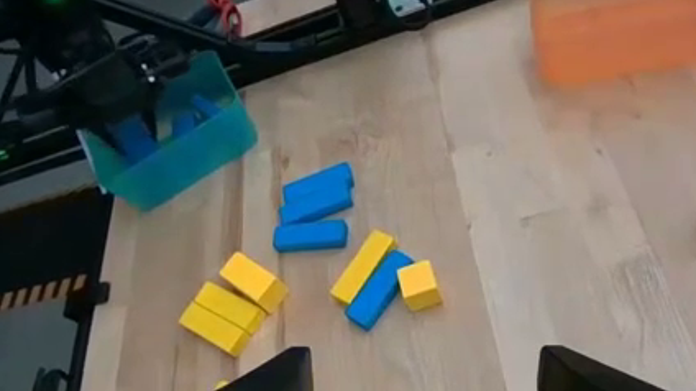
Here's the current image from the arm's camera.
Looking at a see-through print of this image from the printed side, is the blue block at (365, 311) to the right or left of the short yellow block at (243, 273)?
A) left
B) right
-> B
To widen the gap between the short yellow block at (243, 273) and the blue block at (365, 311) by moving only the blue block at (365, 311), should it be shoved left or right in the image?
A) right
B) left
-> A
